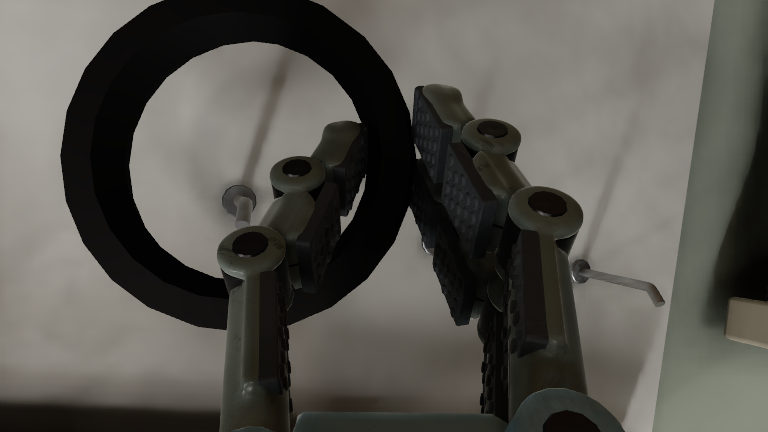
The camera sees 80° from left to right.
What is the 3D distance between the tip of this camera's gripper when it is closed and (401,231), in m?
0.139

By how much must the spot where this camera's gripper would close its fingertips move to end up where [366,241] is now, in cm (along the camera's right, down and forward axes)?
(-0.7, 2.6, -0.7)

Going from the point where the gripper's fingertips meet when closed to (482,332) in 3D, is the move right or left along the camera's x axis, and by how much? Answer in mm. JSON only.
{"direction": "right", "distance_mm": 24}

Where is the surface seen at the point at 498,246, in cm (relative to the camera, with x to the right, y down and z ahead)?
(2.6, 0.7, 10.3)

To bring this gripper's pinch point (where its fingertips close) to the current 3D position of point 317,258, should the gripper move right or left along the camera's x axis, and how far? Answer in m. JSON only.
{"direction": "left", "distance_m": 0.017}

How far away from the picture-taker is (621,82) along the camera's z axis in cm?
34.5

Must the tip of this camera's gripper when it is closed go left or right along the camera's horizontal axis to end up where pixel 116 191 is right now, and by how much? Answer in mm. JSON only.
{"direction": "left", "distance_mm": 86}

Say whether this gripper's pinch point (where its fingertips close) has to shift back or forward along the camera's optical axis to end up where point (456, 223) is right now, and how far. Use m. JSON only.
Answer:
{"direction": "back", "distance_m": 0.033}

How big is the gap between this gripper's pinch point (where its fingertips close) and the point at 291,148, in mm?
126

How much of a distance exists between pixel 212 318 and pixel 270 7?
9.6 centimetres

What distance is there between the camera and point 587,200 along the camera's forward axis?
33.3cm

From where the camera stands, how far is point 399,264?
280mm

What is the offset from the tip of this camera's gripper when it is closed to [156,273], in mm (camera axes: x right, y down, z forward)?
(-70, 35, -7)

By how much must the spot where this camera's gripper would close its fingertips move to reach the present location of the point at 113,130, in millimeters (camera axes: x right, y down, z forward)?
(-87, -9, -1)

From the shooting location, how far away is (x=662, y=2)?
36.0 cm

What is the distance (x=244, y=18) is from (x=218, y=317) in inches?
3.63

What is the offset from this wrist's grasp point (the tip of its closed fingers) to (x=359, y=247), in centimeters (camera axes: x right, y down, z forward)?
(-0.9, 2.7, -0.7)

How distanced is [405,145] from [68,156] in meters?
0.102

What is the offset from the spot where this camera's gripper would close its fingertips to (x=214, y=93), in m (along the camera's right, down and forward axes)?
(-0.092, -0.047, 0.097)

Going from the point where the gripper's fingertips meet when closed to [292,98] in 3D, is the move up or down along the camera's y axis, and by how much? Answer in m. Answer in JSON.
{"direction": "up", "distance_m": 0.048}
